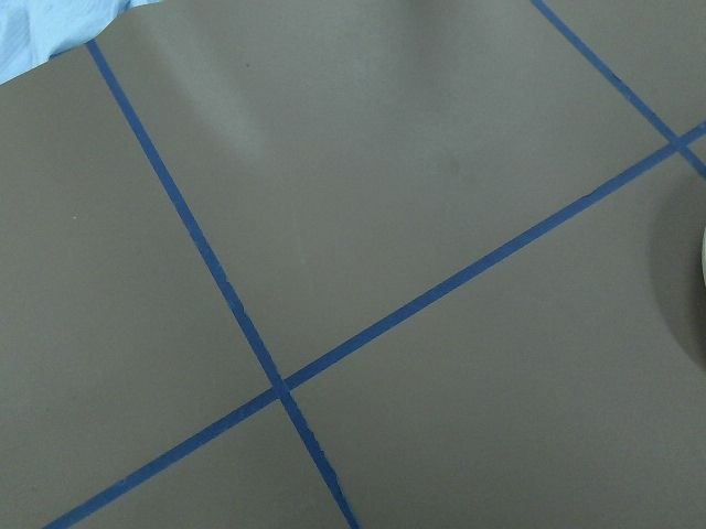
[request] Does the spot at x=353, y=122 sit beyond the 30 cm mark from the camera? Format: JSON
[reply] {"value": true}
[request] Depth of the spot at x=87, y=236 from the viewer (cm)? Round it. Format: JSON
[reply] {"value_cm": 44}
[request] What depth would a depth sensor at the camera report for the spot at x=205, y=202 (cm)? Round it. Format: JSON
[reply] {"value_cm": 45}
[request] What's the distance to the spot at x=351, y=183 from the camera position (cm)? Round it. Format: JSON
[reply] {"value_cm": 45}
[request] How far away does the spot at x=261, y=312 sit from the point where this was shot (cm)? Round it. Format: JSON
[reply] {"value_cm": 42}
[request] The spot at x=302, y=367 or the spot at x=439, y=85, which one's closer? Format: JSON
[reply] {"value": "spot at x=302, y=367"}
